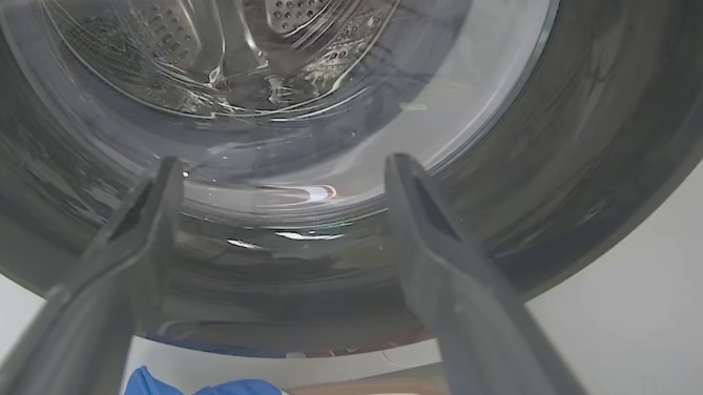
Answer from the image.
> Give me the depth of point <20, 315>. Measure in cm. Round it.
I'd estimate 40 cm.
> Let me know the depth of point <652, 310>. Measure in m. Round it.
Its depth is about 0.80 m.
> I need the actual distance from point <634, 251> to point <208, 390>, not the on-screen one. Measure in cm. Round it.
It comes to 74 cm.
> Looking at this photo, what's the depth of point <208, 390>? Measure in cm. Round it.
Depth: 43 cm.
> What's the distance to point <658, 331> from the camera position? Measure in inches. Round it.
30 in or so.
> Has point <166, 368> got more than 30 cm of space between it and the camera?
Yes
